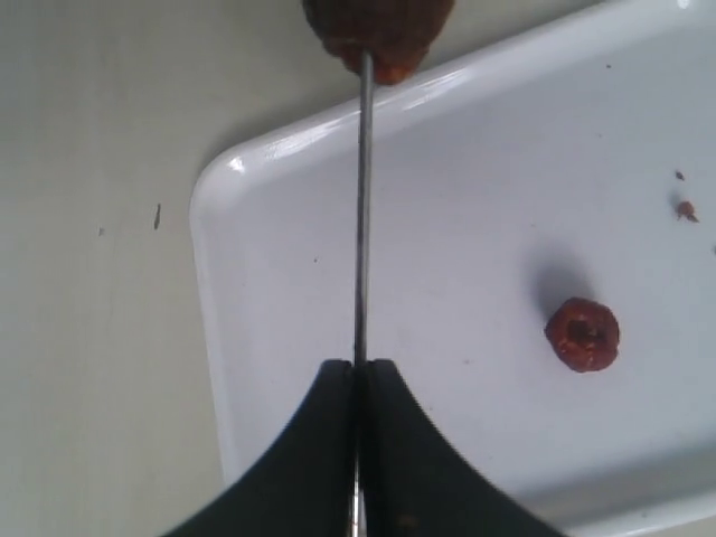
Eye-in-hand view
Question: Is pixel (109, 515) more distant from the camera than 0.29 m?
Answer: no

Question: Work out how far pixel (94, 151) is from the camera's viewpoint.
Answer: 0.296 m

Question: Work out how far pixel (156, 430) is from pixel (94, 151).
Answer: 0.153 m

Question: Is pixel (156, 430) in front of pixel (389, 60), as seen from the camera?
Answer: no

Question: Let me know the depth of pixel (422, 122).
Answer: 0.246 m

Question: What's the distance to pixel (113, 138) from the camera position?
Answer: 0.296 m

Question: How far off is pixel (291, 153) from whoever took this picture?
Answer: 0.256 m

